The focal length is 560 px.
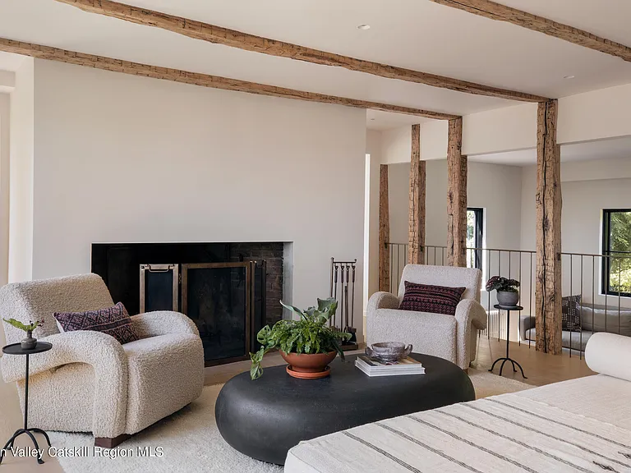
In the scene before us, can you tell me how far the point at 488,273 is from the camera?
999 centimetres

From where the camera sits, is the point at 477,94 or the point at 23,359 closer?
the point at 23,359

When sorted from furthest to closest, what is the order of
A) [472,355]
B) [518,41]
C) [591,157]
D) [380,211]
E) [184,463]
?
[591,157], [380,211], [472,355], [518,41], [184,463]

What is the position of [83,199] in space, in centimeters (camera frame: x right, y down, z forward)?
(-178, -29, 430)

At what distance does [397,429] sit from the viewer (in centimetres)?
188

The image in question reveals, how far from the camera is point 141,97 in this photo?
14.9 feet

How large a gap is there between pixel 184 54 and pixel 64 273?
188 centimetres

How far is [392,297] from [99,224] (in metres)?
2.49

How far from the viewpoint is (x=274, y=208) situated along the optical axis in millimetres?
5246

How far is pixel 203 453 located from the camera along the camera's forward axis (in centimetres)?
280

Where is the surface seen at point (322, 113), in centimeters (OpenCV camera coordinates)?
(7, -122, 556)

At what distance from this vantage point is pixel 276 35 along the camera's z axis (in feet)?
12.1

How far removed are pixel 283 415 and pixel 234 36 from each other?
2.38 m

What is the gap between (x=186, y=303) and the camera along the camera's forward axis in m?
4.59

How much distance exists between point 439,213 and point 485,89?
4.03m

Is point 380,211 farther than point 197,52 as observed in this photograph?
Yes

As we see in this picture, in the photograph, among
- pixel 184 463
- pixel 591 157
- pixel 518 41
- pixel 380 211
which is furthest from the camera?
pixel 591 157

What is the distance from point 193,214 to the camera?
4.79 metres

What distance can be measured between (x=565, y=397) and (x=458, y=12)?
7.32 feet

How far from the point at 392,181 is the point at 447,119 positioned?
184 cm

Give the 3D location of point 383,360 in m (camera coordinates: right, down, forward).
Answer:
(0.37, 0.68, 3.04)

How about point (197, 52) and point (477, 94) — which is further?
point (477, 94)

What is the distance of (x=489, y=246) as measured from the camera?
10.1m
